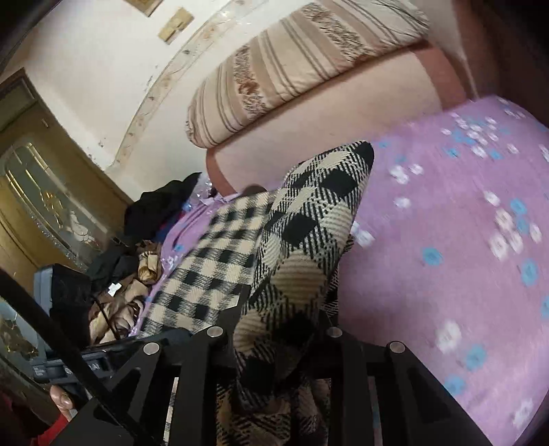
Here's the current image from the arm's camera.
- the striped cushion seen at column 302, row 65 range from camera: 35.0 cm
- distance from camera to the spot at column 127, row 214: 86.4 cm
- estimated 3D distance, the spot at column 101, row 174 to the spot at column 136, row 305: 110.5 cm
- closer: the spot at column 101, row 174 or the spot at column 388, row 210: the spot at column 388, row 210
- the spot at column 94, row 182 camera depth: 101.7 cm
